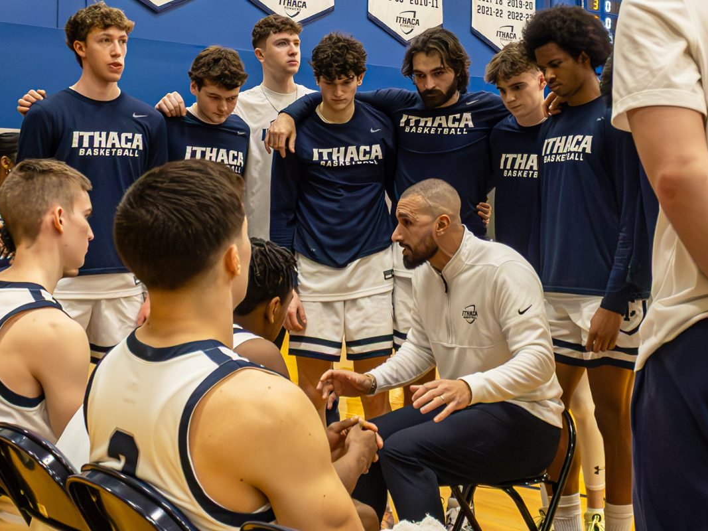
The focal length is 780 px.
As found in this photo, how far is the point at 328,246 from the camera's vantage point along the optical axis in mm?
3960

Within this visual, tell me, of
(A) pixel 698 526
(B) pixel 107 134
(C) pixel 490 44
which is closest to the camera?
(A) pixel 698 526

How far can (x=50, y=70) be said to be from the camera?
5.59 meters

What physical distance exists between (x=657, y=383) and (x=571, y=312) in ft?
6.53

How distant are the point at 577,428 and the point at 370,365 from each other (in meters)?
1.15

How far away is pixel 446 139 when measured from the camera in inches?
151

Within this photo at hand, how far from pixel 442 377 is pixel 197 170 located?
68.7 inches

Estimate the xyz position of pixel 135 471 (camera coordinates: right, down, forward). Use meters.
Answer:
(-0.38, 0.36, 1.36)

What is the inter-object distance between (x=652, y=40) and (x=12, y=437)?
147 centimetres

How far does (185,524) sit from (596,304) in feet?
7.38

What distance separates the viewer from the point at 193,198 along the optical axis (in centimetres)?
140

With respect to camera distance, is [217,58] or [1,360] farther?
[217,58]

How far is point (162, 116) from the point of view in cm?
397

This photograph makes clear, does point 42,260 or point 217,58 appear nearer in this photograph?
point 42,260

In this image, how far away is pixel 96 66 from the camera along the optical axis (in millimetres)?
3821

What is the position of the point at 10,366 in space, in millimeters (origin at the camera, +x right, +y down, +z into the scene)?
(-903, 266, 2063)

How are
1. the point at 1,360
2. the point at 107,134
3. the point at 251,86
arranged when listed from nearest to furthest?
the point at 1,360
the point at 107,134
the point at 251,86

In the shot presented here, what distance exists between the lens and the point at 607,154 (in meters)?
3.09

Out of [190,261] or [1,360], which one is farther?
[1,360]

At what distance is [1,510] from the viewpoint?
2.26 m

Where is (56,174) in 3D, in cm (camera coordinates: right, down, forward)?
(-98, -30, 256)

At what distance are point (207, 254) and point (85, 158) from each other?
257 cm

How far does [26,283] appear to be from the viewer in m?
2.27
